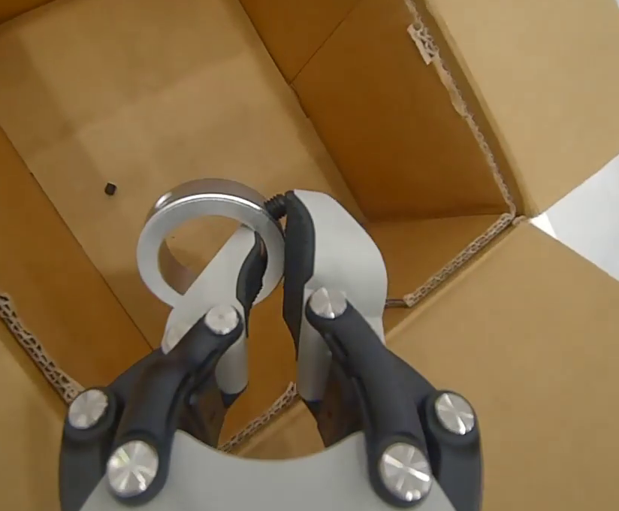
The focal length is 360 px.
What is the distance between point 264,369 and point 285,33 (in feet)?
0.812

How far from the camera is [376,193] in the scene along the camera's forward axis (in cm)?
30.3

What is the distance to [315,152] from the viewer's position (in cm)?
31.9

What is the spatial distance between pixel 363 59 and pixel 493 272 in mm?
150

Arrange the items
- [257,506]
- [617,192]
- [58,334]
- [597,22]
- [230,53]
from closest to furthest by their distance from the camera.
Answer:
1. [257,506]
2. [58,334]
3. [597,22]
4. [230,53]
5. [617,192]

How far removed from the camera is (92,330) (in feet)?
0.609

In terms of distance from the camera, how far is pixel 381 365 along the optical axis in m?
0.080

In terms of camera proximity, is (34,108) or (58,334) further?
(34,108)

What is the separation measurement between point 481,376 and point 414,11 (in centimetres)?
17.9

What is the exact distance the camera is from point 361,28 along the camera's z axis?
8.13 inches

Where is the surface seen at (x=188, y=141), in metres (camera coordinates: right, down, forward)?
(-0.101, -0.092, 0.278)

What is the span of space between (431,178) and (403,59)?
0.078 meters

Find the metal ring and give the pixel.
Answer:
(150,254)

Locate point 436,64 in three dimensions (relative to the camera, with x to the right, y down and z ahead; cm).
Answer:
(6.7, -10.1, 18.5)

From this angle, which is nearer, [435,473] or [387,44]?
[435,473]

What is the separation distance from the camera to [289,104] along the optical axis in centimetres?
30.9

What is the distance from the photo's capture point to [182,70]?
0.273m

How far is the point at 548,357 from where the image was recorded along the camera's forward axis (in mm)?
163
